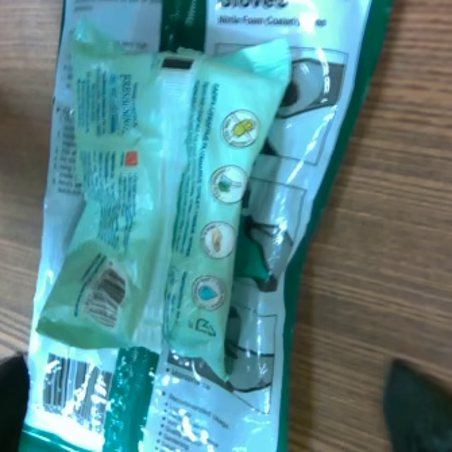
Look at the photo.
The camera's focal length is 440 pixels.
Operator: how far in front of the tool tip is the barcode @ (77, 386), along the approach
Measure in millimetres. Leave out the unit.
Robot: 84
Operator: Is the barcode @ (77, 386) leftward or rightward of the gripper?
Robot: left
